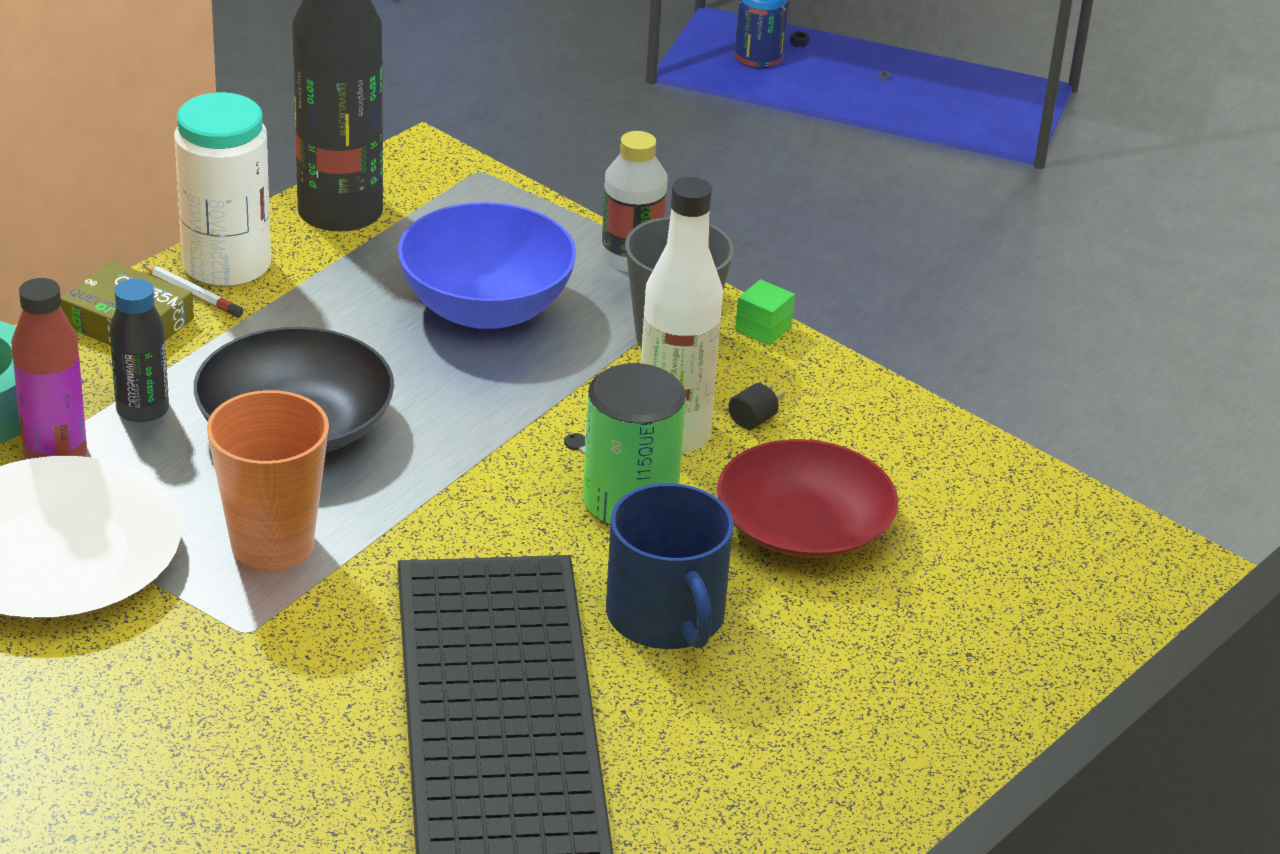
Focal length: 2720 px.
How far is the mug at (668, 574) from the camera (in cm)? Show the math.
Physical span ≈ 12.3 cm
Edge pixels: (664, 648), (674, 483)
Apparent span = √((674 − 664)² + (648 − 483)²) = 165 px
Depth = focal length × physical span / apparent span = 2720 × 12.3 / 165 = 202.8 cm
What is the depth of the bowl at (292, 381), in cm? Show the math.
Physical span ≈ 15.1 cm
Edge pixels: (205, 359), (386, 406)
Apparent span = √((386 − 205)² + (406 − 359)²) = 187 px
Depth = focal length × physical span / apparent span = 2720 × 15.1 / 187 = 219.6 cm
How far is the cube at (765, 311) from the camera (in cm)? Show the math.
Physical span ≈ 5.1 cm
Edge pixels: (738, 300), (791, 323)
Apparent span = √((791 − 738)² + (323 − 300)²) = 58 px
Depth = focal length × physical span / apparent span = 2720 × 5.1 / 58 = 239.2 cm
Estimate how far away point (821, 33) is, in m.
4.212
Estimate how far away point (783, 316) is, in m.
2.294
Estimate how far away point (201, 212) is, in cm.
227.2
